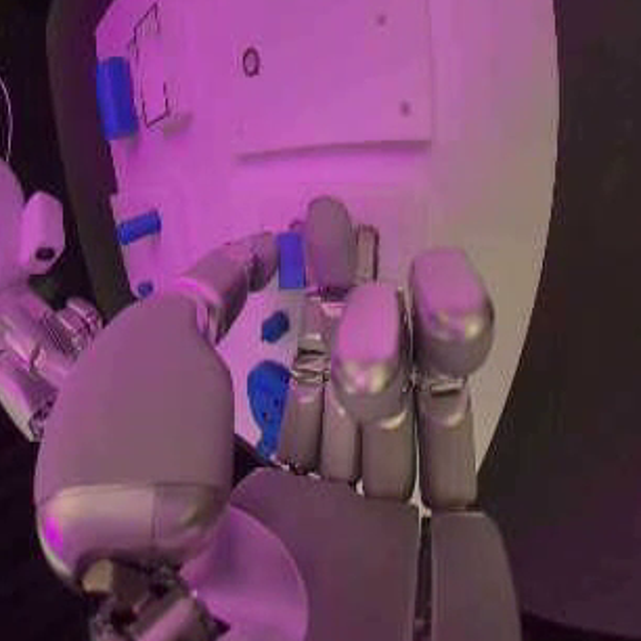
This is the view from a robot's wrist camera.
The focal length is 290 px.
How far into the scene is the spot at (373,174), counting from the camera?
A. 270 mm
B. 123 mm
B
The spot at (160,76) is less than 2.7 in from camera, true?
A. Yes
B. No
B
